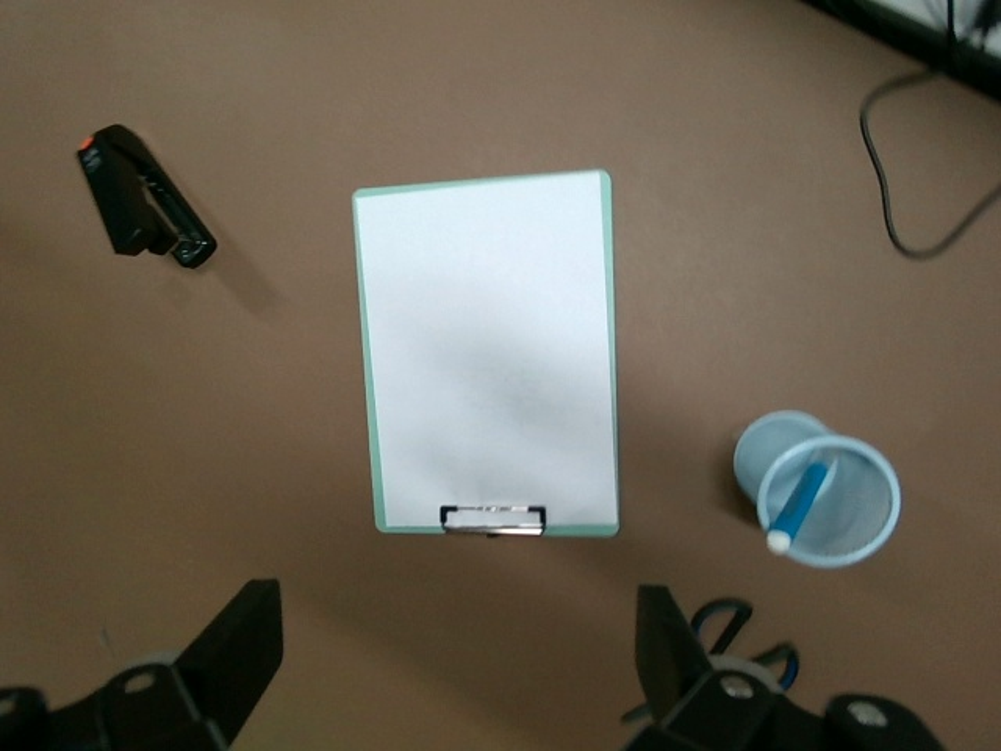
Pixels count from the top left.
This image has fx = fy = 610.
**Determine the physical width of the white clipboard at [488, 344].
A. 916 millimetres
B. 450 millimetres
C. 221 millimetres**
C.

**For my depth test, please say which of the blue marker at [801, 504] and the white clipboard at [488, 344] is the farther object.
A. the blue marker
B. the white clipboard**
B.

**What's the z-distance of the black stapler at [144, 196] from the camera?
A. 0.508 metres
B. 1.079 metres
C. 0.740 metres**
A.

